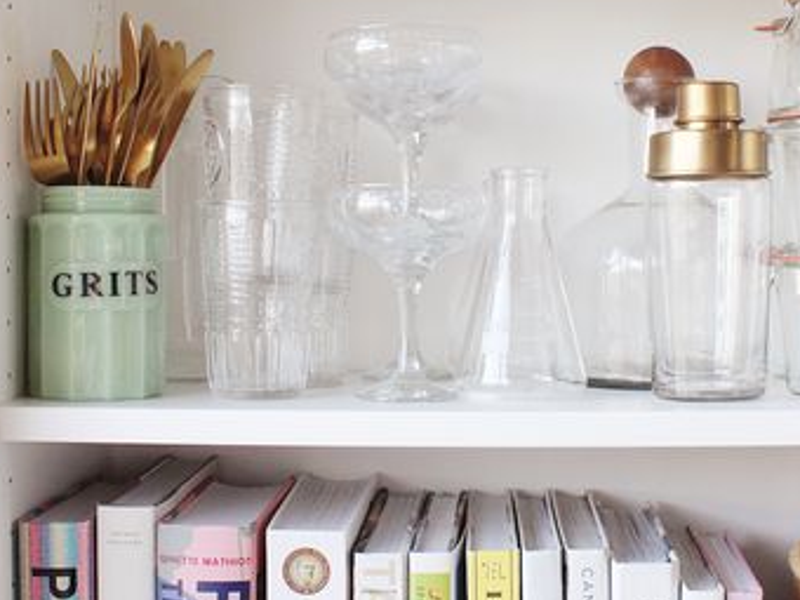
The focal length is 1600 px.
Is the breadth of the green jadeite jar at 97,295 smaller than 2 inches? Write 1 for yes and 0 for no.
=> 0
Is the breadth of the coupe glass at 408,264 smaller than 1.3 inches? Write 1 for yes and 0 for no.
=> 0
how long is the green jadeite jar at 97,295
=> Approximately 5.1 inches.
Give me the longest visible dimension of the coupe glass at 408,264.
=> 5.3 inches or so.
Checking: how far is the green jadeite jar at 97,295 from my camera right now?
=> I'd estimate 38.2 inches.
